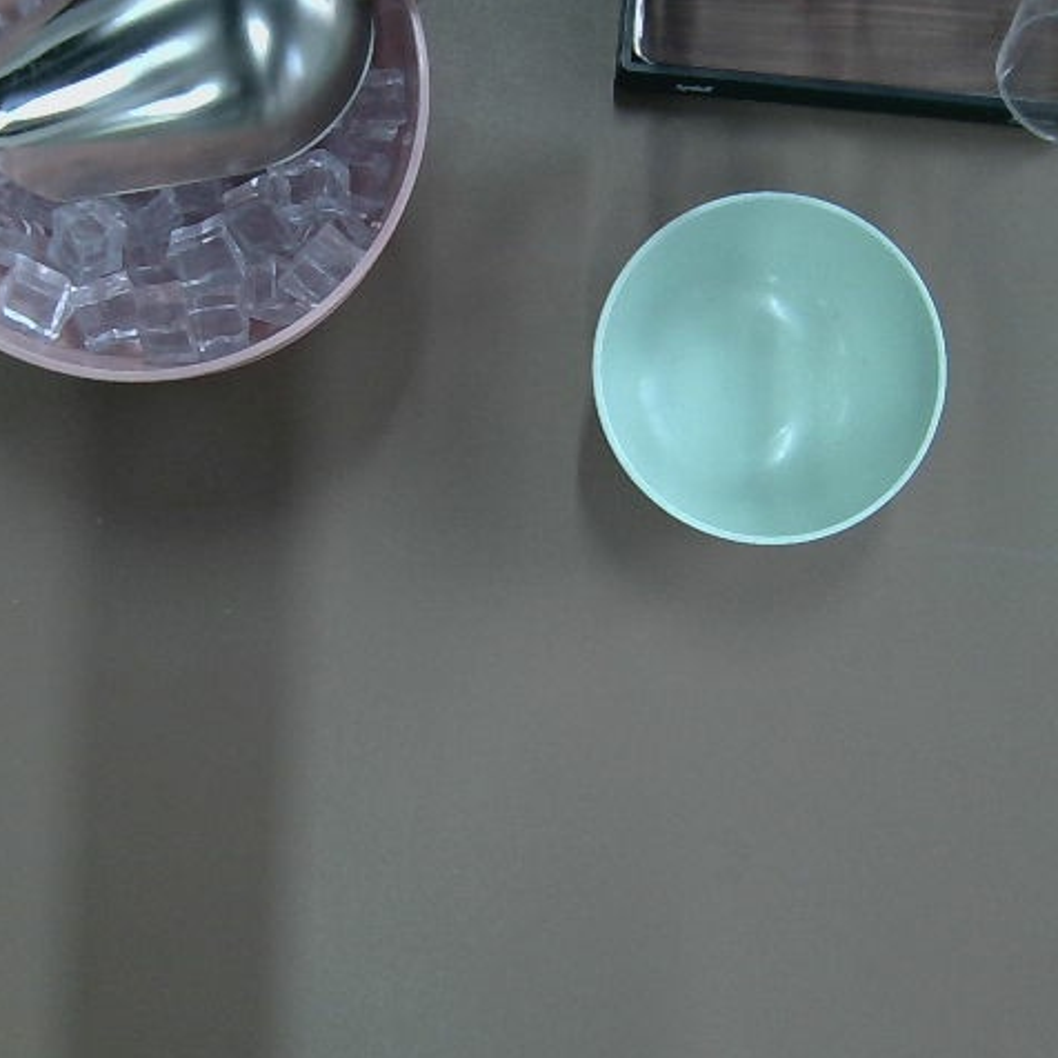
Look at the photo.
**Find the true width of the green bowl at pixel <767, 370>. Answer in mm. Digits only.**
135

